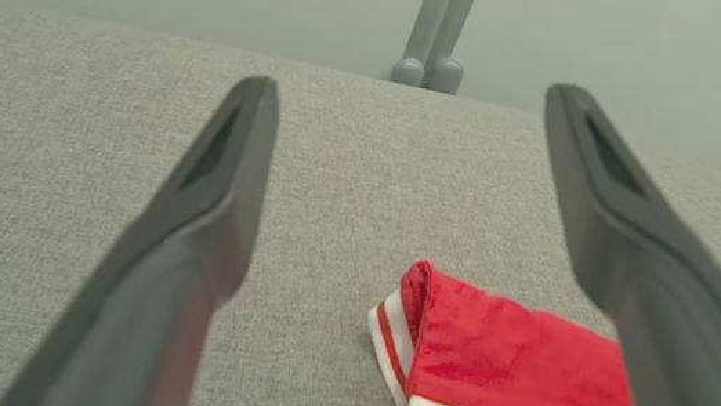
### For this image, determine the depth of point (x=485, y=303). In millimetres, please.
264 millimetres

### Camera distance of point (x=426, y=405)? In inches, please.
9.5 inches

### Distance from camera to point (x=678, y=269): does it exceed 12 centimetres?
no

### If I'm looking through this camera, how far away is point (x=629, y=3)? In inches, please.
30.5 inches

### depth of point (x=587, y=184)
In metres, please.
0.082 metres

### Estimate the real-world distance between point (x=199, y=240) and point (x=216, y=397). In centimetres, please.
17.6 centimetres

